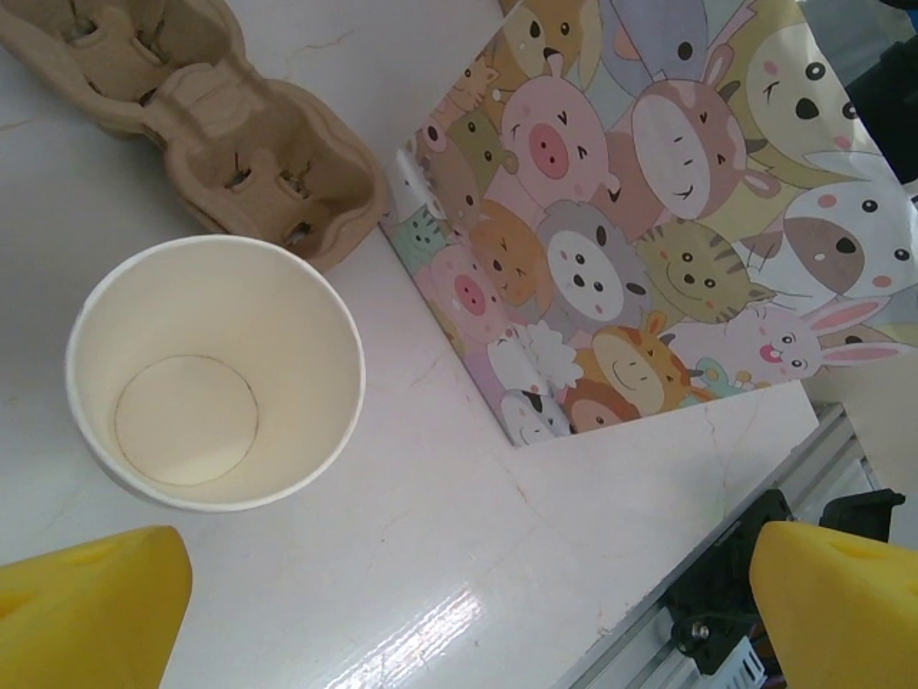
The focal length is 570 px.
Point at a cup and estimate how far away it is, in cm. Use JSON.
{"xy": [218, 379], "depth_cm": 27.0}
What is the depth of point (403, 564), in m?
0.334
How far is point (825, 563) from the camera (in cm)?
7.6
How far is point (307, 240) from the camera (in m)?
0.334
